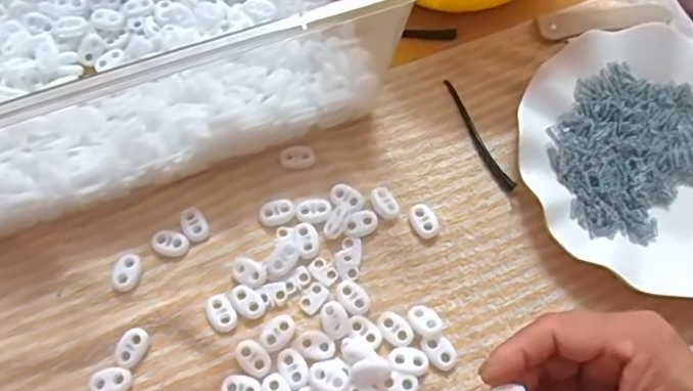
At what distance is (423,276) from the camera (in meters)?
0.35

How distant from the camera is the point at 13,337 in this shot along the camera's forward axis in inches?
13.17

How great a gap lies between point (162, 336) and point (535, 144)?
0.25m

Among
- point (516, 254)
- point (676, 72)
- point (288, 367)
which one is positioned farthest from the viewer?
point (676, 72)

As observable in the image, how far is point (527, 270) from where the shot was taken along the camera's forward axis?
35.4 cm

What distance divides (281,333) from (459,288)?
0.355 ft

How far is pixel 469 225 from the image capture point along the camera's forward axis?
36.4cm

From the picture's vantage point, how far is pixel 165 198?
372 millimetres

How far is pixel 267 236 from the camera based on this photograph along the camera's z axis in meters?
0.36

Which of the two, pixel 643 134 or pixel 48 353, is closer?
pixel 48 353

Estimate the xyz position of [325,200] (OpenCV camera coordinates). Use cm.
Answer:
(-1.3, 0.3, 36.4)

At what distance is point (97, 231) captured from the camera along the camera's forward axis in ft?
1.18

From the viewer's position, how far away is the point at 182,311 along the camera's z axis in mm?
336

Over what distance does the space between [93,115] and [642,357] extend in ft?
1.12

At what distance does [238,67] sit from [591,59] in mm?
235

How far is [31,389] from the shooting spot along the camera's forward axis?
12.73 inches

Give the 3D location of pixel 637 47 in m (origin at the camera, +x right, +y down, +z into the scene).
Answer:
(0.198, -0.100, 0.395)

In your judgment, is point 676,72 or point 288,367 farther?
point 676,72

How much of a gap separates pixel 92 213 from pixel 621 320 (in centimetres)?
30.6

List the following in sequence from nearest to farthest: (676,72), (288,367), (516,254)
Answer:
(288,367) → (516,254) → (676,72)

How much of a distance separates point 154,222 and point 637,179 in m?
0.30

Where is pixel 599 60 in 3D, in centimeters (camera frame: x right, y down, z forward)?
(17.1, -9.1, 39.3)
